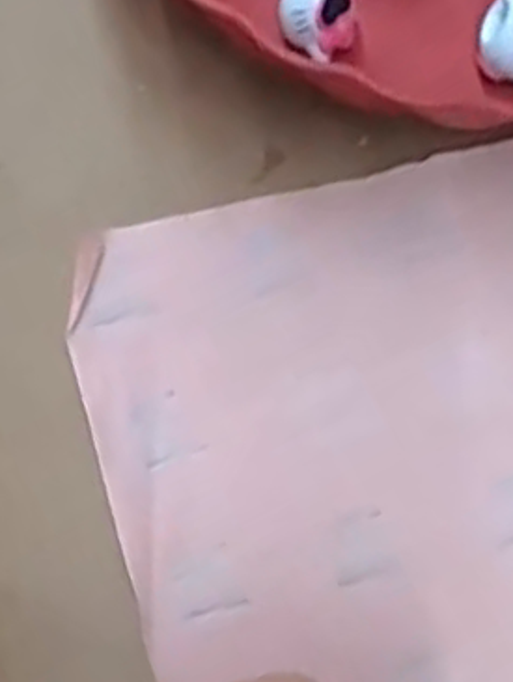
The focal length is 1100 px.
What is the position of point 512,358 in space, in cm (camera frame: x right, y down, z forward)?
(7.0, 0.5, 30.7)

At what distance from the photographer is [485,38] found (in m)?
0.328

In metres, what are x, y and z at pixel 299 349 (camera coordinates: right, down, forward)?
(0.012, 0.003, 0.310)

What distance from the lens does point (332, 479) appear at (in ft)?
0.972

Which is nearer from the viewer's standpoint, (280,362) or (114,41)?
(280,362)

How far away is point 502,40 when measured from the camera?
1.066 ft

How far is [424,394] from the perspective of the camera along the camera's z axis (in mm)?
304

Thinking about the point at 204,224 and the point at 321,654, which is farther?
the point at 204,224

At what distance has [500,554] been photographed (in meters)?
0.293

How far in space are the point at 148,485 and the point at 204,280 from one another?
62mm

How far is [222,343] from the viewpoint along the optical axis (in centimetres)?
31.0

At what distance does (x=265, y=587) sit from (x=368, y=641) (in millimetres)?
31

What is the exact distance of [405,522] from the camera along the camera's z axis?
11.56 inches

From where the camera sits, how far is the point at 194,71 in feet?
1.121

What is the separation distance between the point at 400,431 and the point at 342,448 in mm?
16

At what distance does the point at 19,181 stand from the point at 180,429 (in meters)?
0.089

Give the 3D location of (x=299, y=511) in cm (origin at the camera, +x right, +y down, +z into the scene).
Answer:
(1.2, 4.6, 29.3)

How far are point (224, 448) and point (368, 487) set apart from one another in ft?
0.133

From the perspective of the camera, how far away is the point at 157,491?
29.4cm

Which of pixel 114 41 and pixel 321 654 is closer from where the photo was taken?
pixel 321 654
